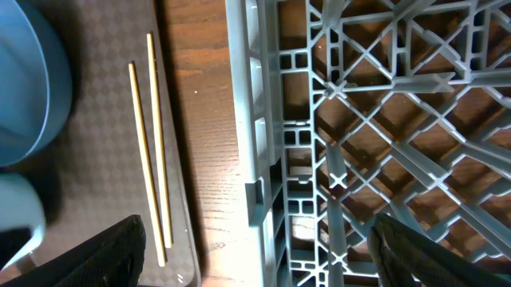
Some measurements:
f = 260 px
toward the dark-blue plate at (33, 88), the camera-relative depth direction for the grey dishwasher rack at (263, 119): farther
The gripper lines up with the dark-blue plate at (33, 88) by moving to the left.
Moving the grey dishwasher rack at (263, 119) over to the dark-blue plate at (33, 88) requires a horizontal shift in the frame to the left.
